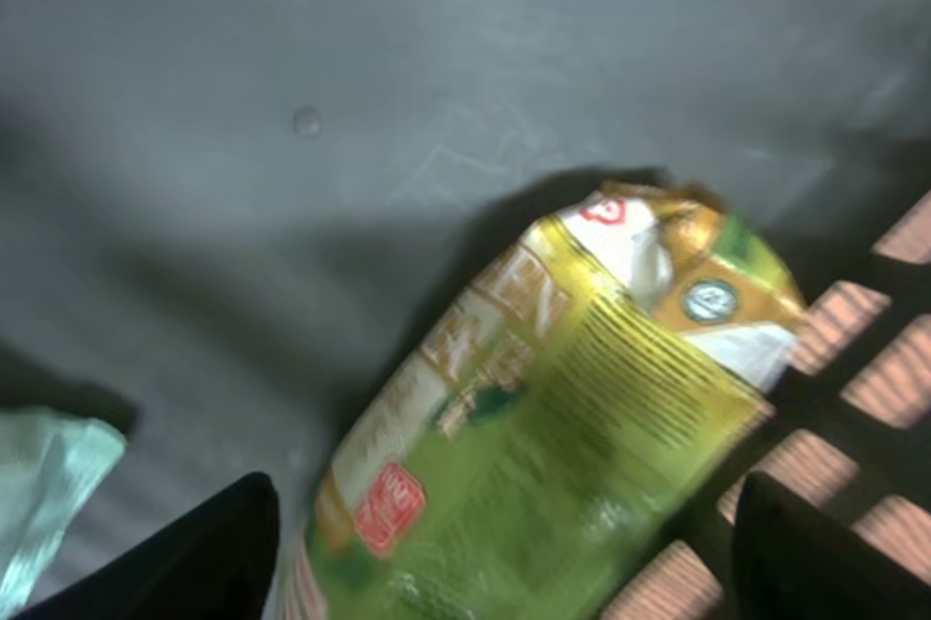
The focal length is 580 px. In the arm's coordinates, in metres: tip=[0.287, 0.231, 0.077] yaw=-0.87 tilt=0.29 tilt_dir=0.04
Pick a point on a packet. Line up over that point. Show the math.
Packet: pixel (547, 429)
Spot straight below the gripper: (472, 447)
Error right in the picture ≈ 0.015 m
Error up in the picture ≈ 0.003 m
Picture right, in the arm's axes = (cos(yaw), sin(yaw)) = (cos(-0.87), sin(-0.87)) = (0.645, -0.764)
Picture up, in the arm's axes = (-sin(yaw), cos(yaw)) = (0.764, 0.645)
Move = error right * picture right + error up * picture up = 0.015 * (0.645, -0.764) + 0.003 * (0.764, 0.645) = (0.012, -0.010) m
Target = tip + move = (0.287, 0.231) + (0.012, -0.010) = (0.299, 0.221) m
Distance to move = sqrt(0.012^2 + (-0.010)^2) = 0.016 m
Lined up before moving (within 0.02 m)? 0.016 < 0.02, so yes
